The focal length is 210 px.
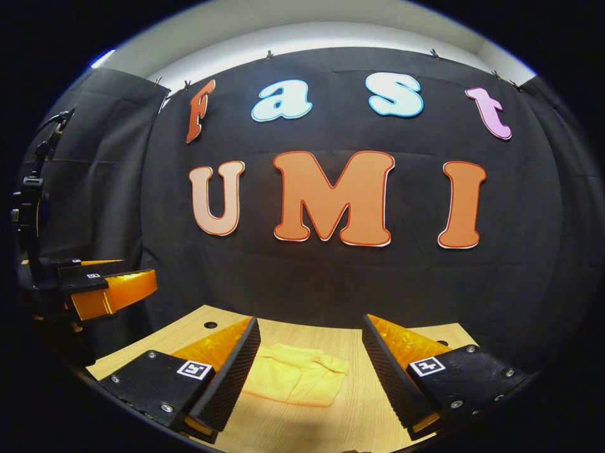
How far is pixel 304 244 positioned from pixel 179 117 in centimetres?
88.5

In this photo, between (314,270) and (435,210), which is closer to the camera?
(435,210)

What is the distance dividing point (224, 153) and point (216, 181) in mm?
121

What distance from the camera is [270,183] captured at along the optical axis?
24.78 inches

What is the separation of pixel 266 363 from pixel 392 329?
51.7 cm

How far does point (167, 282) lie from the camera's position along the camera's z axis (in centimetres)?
70.9

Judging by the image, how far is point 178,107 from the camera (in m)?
0.688

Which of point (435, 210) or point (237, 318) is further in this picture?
point (237, 318)

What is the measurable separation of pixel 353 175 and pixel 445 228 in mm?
333

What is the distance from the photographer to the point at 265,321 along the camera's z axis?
72.6cm

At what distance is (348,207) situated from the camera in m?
0.574

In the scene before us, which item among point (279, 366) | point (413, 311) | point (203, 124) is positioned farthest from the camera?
point (203, 124)

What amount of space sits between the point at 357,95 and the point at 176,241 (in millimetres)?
929

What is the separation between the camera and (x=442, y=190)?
1.587 feet

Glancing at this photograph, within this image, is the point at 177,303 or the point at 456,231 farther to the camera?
the point at 177,303

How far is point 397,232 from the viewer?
545mm

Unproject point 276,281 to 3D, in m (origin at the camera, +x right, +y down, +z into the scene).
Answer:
(-0.091, 0.222, 0.693)

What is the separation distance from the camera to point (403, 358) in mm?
75

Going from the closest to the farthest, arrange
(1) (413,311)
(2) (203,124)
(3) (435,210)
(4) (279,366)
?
(4) (279,366) → (3) (435,210) → (1) (413,311) → (2) (203,124)

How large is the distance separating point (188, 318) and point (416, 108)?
120.2 centimetres

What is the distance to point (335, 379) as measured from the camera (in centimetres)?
37.9

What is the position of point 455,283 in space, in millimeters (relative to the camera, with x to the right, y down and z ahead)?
(514, 213, 514)

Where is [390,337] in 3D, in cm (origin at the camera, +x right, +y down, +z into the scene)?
(5.5, 7.9, 10.1)
